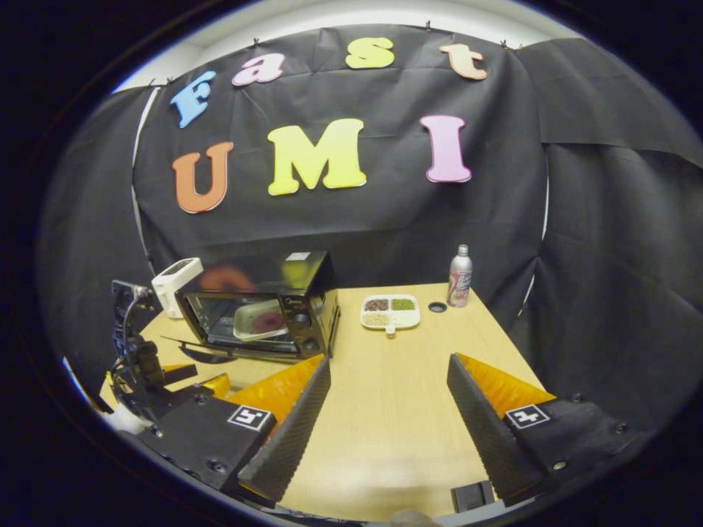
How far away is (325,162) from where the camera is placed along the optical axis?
72.5cm

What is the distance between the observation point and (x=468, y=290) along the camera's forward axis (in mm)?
578

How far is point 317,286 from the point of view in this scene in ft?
1.51

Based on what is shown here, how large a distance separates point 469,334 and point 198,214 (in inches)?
41.49

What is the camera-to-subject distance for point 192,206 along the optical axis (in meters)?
0.76

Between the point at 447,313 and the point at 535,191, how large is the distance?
0.63 meters

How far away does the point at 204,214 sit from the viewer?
78.9 cm

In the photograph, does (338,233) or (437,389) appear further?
(338,233)

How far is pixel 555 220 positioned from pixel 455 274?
19.98 inches

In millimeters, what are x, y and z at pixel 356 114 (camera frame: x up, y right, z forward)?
(586, -6, 654)

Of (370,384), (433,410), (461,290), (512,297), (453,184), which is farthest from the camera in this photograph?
(512,297)

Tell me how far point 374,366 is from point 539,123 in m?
1.10

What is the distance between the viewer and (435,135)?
642 mm

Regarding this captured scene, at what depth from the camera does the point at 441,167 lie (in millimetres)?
681

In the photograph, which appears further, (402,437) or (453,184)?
(453,184)

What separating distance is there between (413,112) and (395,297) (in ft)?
2.35

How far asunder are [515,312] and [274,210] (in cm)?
111.7

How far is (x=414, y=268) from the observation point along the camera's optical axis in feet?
2.71

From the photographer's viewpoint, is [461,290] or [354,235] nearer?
[461,290]

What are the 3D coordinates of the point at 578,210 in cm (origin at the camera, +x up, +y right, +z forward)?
(20.8, 71.9, 45.6)

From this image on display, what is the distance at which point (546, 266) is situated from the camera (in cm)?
66.7

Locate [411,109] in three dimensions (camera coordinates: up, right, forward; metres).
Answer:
(0.612, 0.181, 0.621)

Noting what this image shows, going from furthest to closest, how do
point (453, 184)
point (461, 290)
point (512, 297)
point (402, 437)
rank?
point (512, 297) > point (453, 184) > point (461, 290) > point (402, 437)
